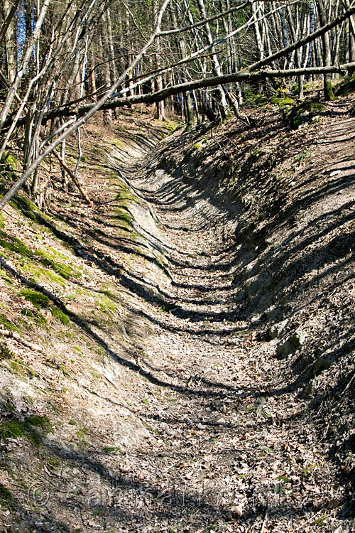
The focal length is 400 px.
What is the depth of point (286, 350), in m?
5.754
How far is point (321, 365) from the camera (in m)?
4.828
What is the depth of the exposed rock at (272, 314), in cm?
667.2
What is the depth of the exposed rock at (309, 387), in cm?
471.5
